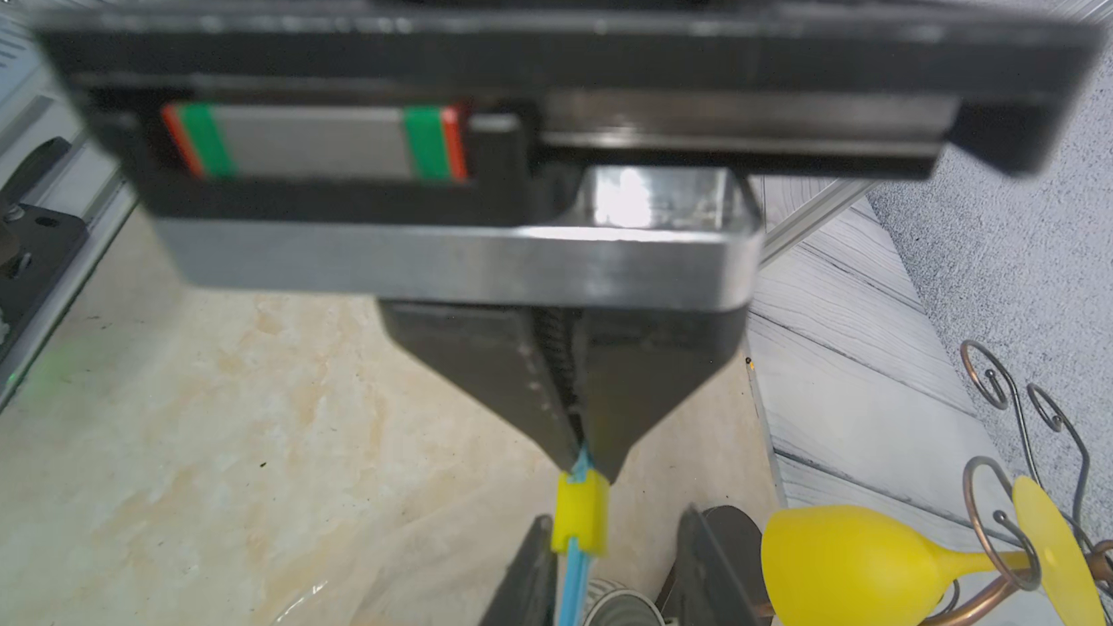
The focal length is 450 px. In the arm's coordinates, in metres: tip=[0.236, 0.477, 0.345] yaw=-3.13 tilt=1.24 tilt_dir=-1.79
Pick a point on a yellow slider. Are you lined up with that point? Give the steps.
Yellow slider: pixel (579, 512)
Going straight down, the gripper lands at: (346, 622)
Gap right in the image: about -0.010 m, ignoring height (the point only appears right of the landing spot because of the viewpoint)
Gap up in the image: about 0.000 m
Image right, in the arm's axes = (cos(yaw), sin(yaw)) = (cos(-3.13), sin(-3.13)) = (-1.000, -0.012)
Image up, in the arm's axes = (-sin(yaw), cos(yaw)) = (0.012, -1.000)
Move = gap right * image right + gap up * image up = -0.010 * (-1.000, -0.012) + 0.000 * (0.012, -1.000) = (0.010, 0.000) m
Target = tip + move = (0.236, 0.477) + (0.010, 0.000) = (0.246, 0.477) m
Length of the move = sqrt(0.010^2 + 0.000^2) = 0.010 m
Lined up (within 0.02 m)? 0.010 < 0.02, so yes
